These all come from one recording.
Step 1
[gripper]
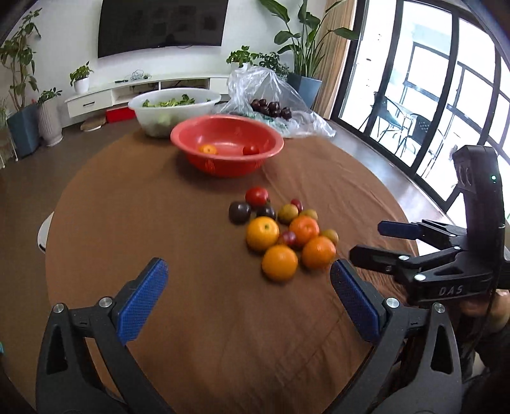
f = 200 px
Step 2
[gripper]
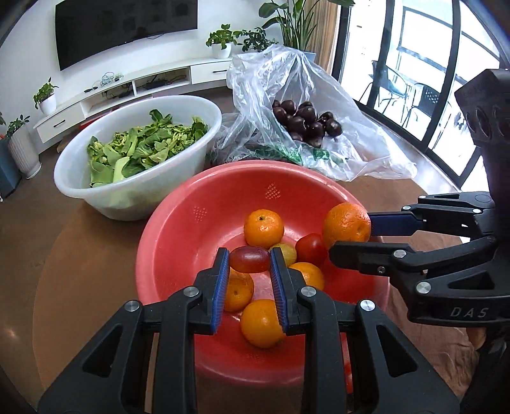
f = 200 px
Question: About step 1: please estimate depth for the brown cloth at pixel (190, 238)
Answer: 0.225 metres

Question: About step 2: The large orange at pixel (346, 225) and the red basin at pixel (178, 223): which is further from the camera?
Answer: The red basin

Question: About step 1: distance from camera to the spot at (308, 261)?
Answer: 0.202 metres

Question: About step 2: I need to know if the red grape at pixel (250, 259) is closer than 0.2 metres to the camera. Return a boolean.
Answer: True

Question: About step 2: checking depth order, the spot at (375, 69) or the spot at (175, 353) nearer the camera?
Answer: The spot at (175, 353)

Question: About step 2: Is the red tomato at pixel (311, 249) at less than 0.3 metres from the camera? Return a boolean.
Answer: True

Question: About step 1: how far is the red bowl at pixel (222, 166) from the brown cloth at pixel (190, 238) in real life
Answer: 0.119 metres

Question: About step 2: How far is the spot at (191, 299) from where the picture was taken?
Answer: 0.072 metres

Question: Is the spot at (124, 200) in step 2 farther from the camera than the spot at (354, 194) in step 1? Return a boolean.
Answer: False

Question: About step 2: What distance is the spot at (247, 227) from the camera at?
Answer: 0.182 metres

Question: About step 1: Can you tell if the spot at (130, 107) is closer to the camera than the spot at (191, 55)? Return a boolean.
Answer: True

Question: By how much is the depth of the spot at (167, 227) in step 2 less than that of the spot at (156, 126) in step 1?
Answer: 0.224 metres

